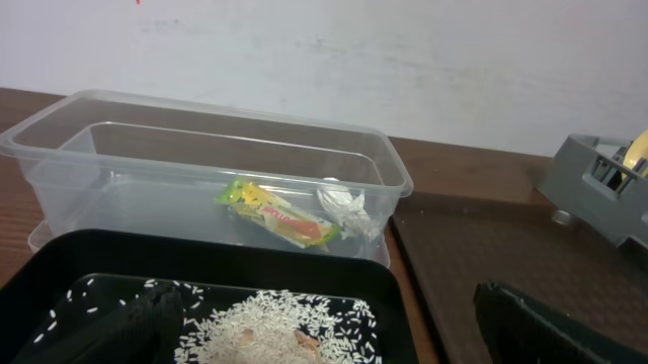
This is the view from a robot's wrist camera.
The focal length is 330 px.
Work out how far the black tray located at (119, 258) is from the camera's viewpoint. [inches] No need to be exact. It's 10 in away.
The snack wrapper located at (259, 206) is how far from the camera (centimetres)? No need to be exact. It's about 27 cm away.
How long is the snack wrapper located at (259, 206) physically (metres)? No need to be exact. My estimate is 0.10 m.
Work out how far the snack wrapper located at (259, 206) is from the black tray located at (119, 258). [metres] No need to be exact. About 0.12 m, straight-line.
